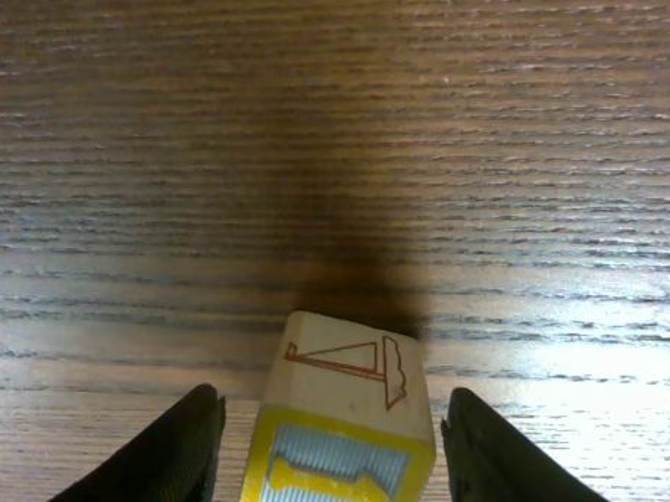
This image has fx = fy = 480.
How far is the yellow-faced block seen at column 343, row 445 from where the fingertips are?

That's about 16 millimetres.

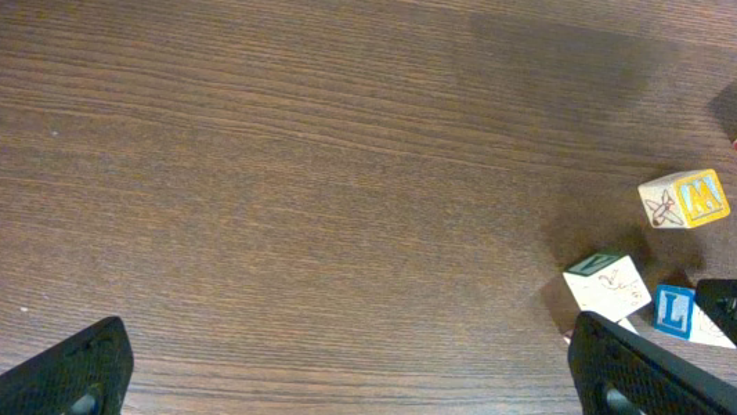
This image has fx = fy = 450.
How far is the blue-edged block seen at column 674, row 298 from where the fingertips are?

That's about 271 millimetres.

